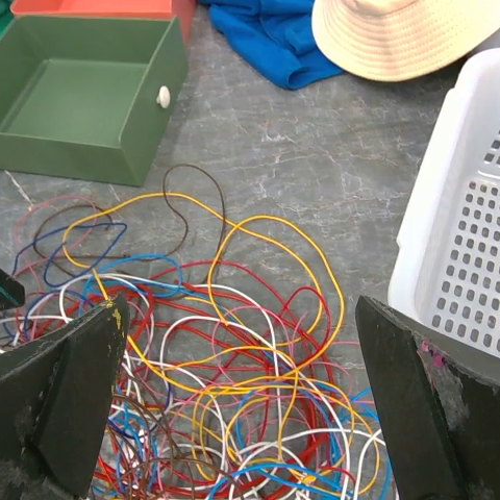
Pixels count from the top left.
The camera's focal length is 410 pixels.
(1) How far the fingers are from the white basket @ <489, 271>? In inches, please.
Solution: 10.8 inches
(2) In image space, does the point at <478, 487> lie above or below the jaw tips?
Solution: below
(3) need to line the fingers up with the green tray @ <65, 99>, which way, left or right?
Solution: left
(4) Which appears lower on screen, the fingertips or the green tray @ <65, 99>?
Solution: the fingertips
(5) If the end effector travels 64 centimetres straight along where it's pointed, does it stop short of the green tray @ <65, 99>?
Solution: no
